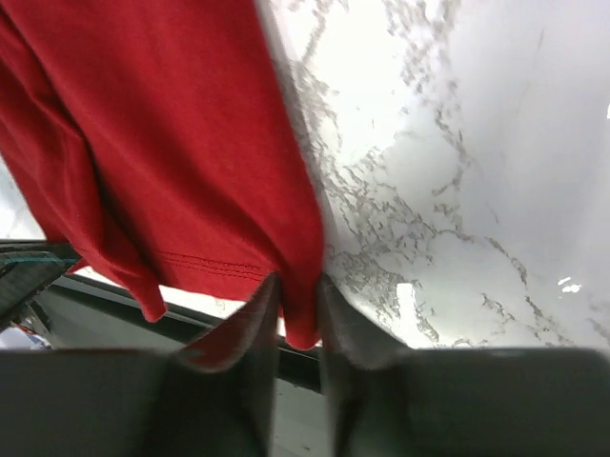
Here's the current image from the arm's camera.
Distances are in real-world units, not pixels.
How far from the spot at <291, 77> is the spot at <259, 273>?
8.0 cm
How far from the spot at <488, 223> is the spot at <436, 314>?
4.2 cm
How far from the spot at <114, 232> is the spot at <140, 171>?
5.0 cm
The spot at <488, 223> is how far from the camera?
10.4 cm
